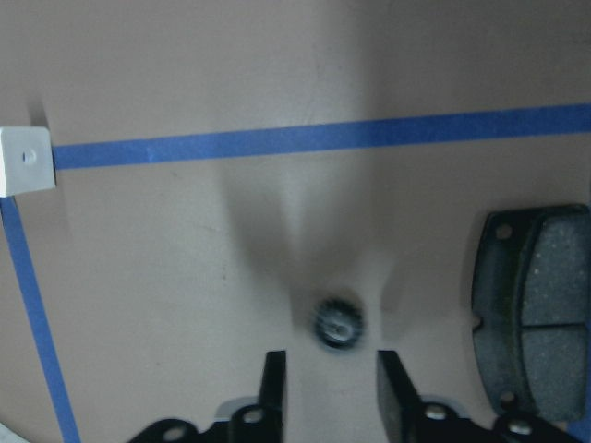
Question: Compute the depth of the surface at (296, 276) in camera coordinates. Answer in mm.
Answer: About 179mm.

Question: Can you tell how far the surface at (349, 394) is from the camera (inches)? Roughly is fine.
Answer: About 8in.

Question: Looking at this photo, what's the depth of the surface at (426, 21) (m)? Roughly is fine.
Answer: About 0.15m.

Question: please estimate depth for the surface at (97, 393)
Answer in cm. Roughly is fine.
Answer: About 21cm.

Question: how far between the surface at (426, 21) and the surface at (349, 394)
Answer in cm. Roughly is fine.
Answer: About 15cm.

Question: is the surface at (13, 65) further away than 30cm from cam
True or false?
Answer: False.

